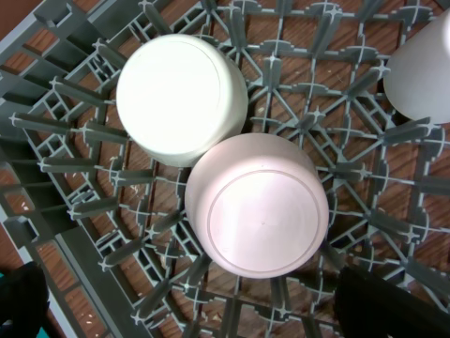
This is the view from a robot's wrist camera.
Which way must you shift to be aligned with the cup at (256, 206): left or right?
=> Right
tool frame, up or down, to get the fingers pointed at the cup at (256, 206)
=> Down
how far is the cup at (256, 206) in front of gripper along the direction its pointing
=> 11.5 centimeters
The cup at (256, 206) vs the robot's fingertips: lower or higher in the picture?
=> Higher
